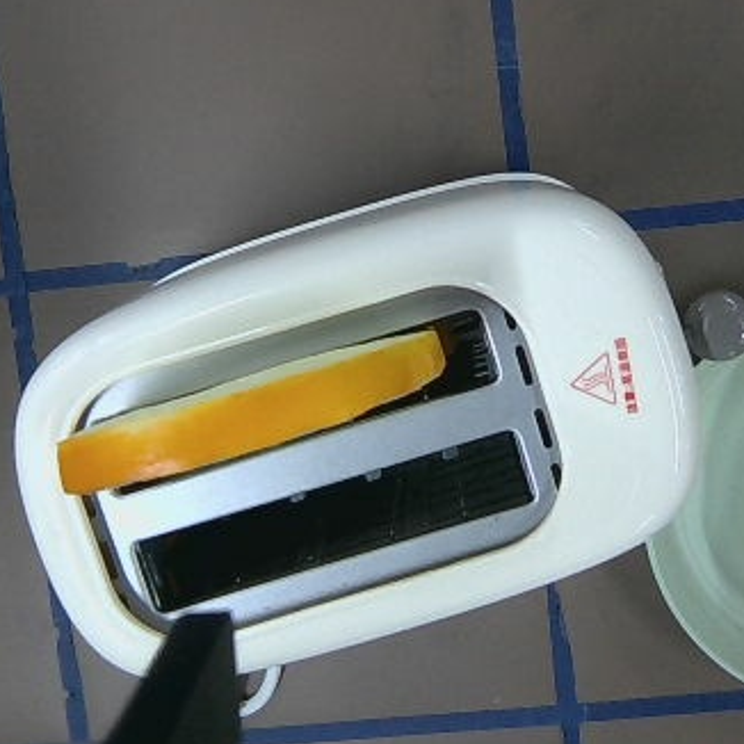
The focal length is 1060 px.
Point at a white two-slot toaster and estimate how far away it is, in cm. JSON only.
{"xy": [542, 459], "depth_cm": 34.2}
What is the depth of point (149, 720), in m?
0.116
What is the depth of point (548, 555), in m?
0.347
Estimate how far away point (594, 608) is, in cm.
51.6
